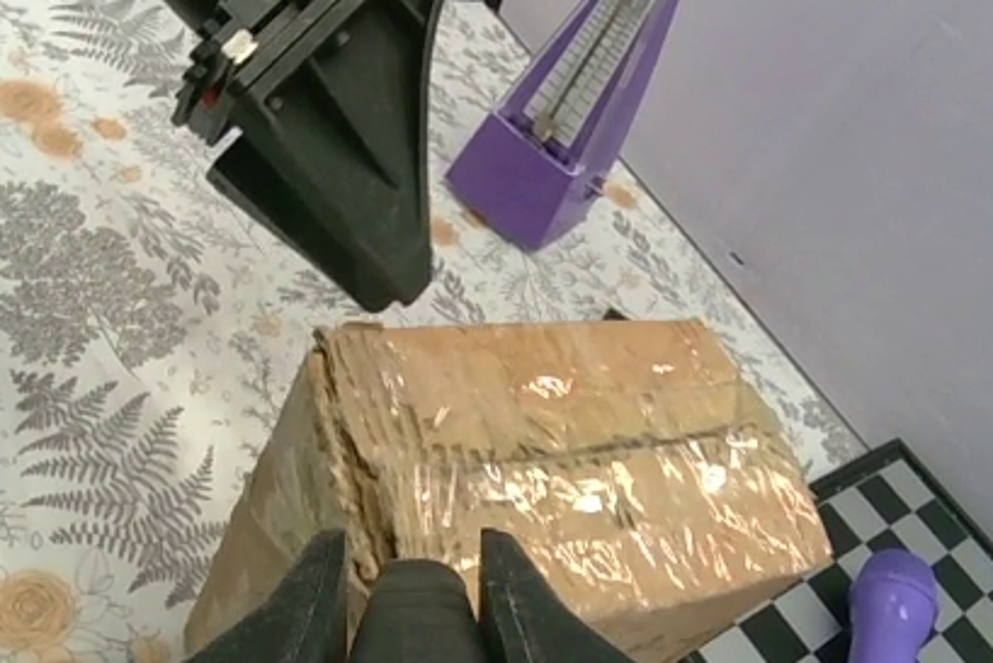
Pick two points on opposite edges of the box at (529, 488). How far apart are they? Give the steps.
Real span: about 19.0 cm
Endpoints: (250, 477), (813, 501)
Span in the image = sqrt((813 - 250)^2 + (501 - 477)^2) = 564 px
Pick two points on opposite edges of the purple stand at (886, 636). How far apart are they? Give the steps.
Real span: about 3.7 cm
Endpoints: (853, 633), (923, 641)
Span in the image = sqrt((923 - 853)^2 + (641 - 633)^2) = 70 px
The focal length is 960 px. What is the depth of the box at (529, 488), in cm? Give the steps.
Depth = focal length * real span / span in the image = 960 * 19.0 / 564 = 32.3 cm
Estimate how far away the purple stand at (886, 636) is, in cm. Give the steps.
Depth = focal length * real span / span in the image = 960 * 3.7 / 70 = 50.7 cm
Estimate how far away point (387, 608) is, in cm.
12.8
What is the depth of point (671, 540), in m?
0.292
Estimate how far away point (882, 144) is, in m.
0.696
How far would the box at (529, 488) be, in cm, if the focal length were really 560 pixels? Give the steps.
Depth = focal length * real span / span in the image = 560 * 19.0 / 564 = 18.9 cm
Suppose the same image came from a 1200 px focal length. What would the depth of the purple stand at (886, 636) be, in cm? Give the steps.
Depth = focal length * real span / span in the image = 1200 * 3.7 / 70 = 63.4 cm
